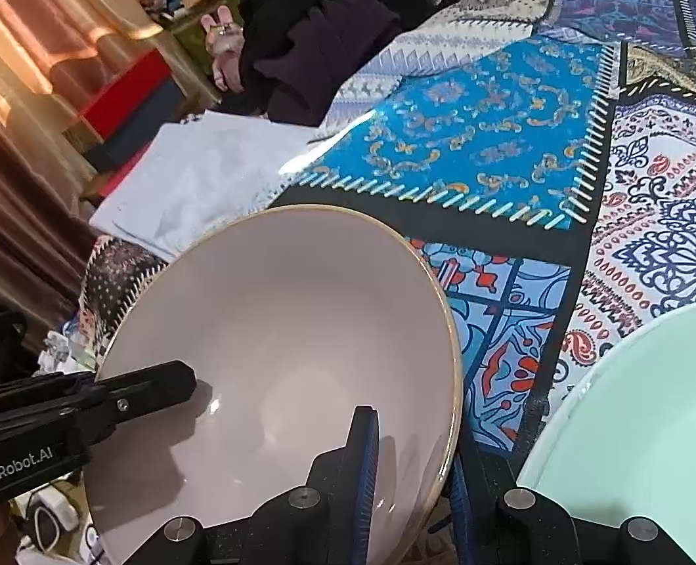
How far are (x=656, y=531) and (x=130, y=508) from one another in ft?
0.556

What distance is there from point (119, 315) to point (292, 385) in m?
0.452

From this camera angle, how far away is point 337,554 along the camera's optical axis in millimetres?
60

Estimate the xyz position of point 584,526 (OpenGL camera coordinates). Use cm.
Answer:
(4.6, -4.8, -6.0)

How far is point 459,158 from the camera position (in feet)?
0.800

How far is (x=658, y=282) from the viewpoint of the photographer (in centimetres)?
13.2

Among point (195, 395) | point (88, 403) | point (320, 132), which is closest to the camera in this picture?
point (88, 403)

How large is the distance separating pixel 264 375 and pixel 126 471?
0.074 m

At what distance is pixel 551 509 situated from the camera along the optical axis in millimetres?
62

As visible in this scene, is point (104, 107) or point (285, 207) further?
point (104, 107)

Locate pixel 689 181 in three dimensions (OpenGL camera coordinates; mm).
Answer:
(179, 61, -156)

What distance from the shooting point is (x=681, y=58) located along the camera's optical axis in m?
0.244

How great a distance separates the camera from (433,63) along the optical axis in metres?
0.426

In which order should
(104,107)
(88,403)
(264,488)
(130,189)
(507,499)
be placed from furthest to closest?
1. (104,107)
2. (130,189)
3. (264,488)
4. (88,403)
5. (507,499)

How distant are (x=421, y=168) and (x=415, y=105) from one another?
81mm

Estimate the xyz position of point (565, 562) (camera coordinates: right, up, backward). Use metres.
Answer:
(0.035, -0.046, -0.048)

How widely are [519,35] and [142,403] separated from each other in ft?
1.641

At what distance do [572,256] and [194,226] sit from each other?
1.754 feet

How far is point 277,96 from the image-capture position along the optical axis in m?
0.535

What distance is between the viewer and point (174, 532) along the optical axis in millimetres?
61

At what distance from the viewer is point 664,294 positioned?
0.418 ft

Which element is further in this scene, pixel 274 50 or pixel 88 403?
pixel 274 50

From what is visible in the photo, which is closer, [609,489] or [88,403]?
[609,489]
